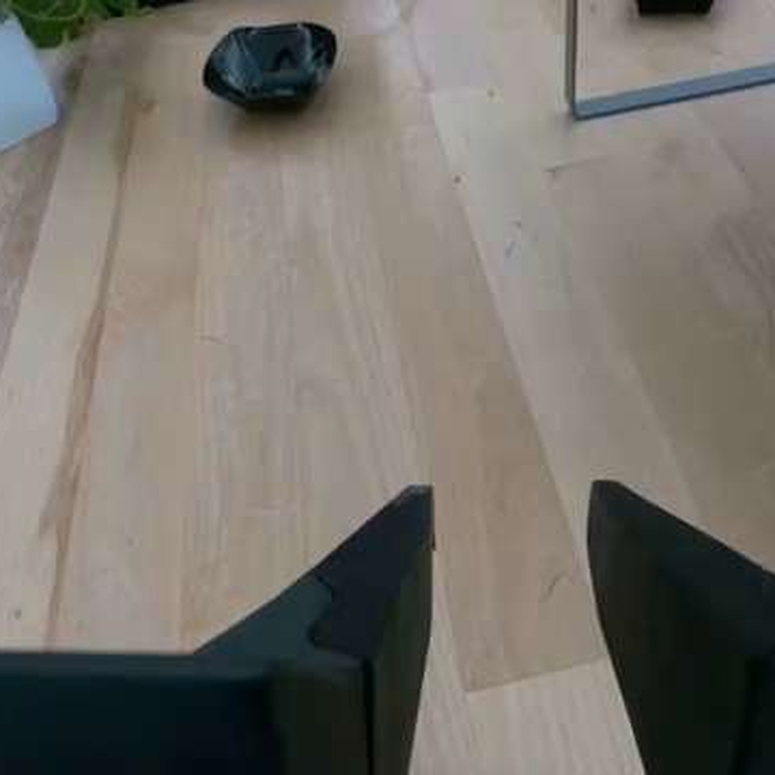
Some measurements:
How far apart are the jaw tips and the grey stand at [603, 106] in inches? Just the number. 13.8
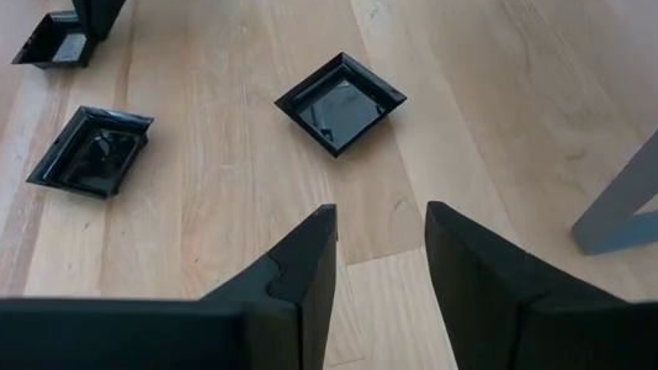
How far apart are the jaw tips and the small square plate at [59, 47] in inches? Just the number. 14.0
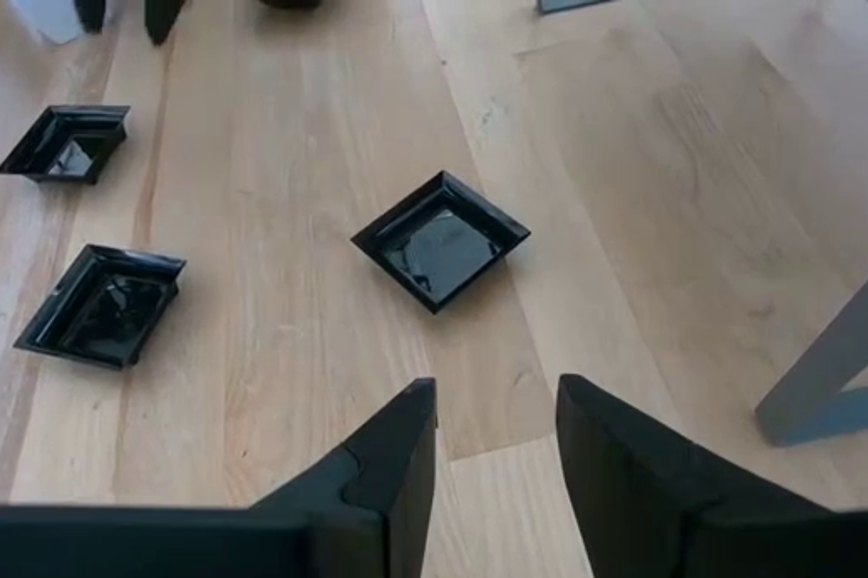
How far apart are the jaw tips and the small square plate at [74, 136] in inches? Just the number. 14.4
